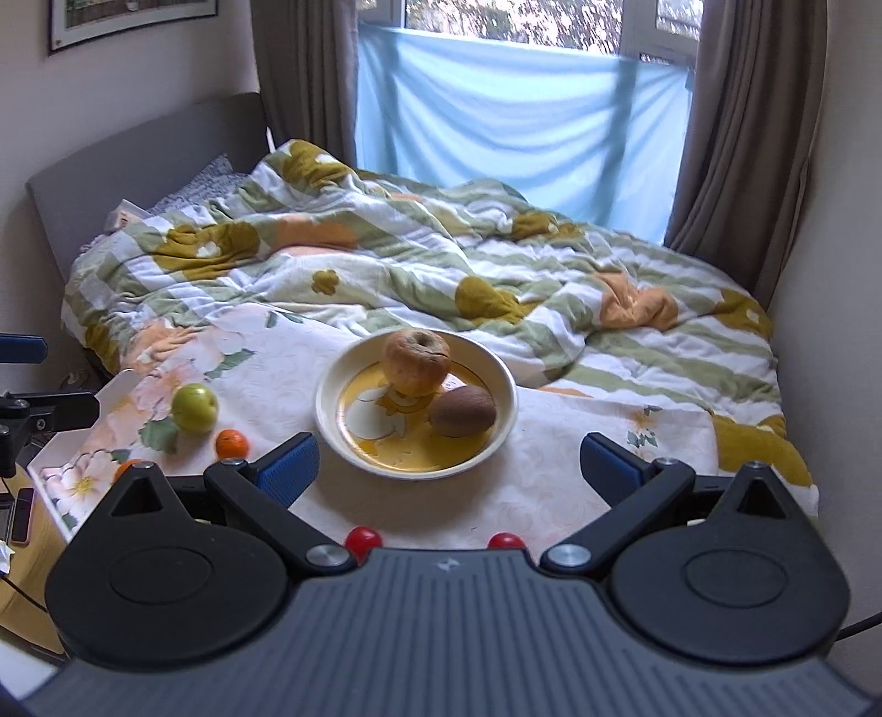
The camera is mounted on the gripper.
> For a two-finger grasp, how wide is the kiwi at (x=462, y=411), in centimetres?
6.0 cm
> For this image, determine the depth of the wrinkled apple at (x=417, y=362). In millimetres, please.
383 mm
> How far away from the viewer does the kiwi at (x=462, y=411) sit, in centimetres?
36.2 cm
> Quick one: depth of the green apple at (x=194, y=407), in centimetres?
34.8 cm
